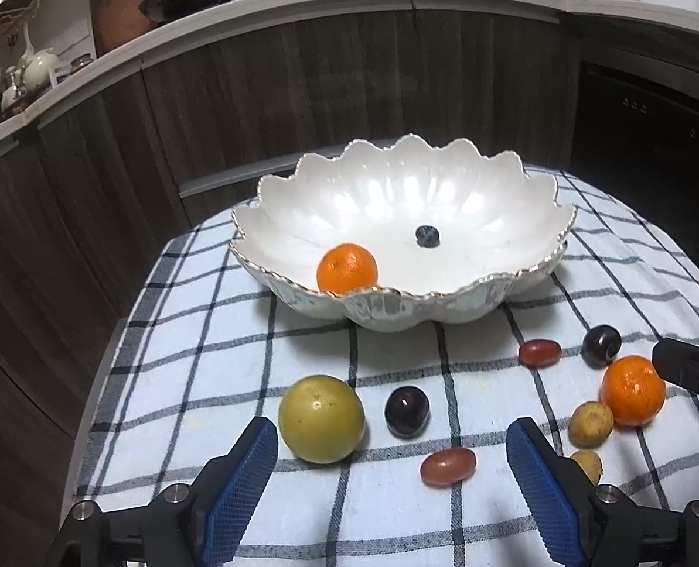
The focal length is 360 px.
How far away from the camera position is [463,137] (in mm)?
779

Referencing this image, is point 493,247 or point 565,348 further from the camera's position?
point 493,247

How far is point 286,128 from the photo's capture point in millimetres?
740

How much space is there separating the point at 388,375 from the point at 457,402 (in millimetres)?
49

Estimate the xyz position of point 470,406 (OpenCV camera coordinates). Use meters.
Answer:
(0.071, 0.073, 0.196)

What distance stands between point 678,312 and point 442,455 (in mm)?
241

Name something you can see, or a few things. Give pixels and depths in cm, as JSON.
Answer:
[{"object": "green fruit", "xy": [321, 419], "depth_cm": 16.6}, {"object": "checked cloth", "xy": [396, 561], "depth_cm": 13.2}]

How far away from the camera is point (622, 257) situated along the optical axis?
276 mm

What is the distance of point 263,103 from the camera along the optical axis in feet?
2.286

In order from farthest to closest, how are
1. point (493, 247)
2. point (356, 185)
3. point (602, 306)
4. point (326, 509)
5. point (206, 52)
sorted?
point (206, 52) > point (356, 185) > point (493, 247) > point (602, 306) > point (326, 509)

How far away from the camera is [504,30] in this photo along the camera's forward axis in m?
0.607

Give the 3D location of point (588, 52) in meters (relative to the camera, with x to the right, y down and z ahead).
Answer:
(0.514, -0.557, 0.563)

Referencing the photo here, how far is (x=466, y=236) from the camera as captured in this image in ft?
1.082

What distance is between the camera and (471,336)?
240 mm

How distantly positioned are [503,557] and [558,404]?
3.96 inches

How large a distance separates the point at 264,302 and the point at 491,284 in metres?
0.190

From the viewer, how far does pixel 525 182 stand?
30.9 cm

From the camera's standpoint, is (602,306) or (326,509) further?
(602,306)
